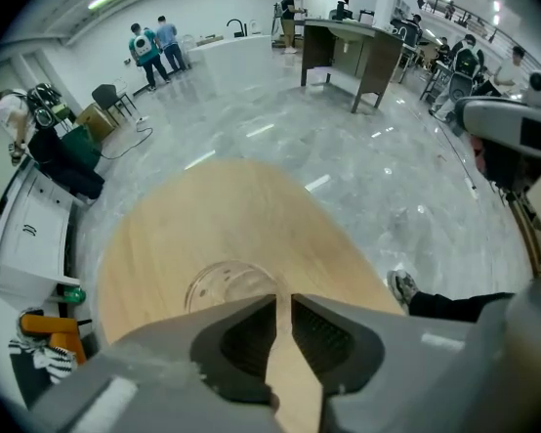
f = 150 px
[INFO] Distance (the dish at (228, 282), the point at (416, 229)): 973 mm
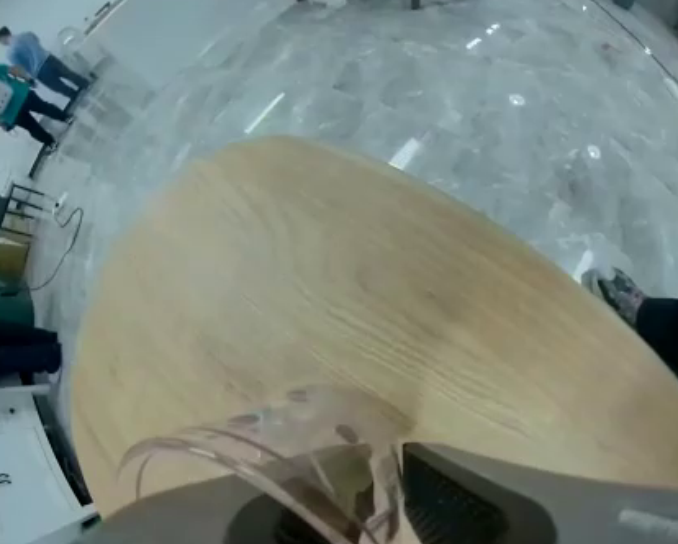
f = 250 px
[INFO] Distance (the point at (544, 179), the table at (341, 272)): 724 mm
